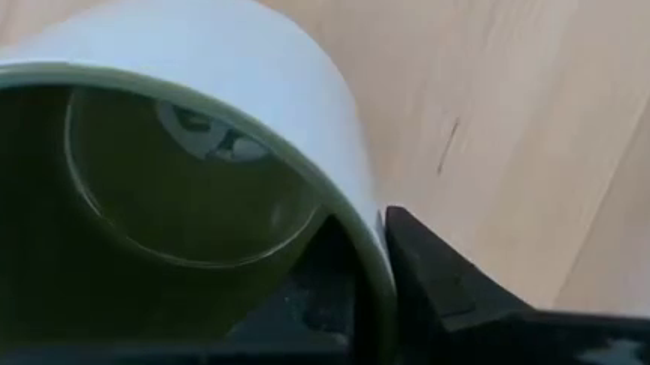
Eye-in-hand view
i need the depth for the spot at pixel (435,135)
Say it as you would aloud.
One hundred ninety-one millimetres
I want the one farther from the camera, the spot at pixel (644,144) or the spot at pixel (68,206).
The spot at pixel (644,144)
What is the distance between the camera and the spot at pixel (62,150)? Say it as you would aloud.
One hundred forty millimetres
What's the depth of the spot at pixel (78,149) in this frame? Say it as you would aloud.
One hundred forty-three millimetres
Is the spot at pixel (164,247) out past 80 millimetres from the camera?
Yes
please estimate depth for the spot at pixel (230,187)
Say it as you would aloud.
One hundred fifty-six millimetres
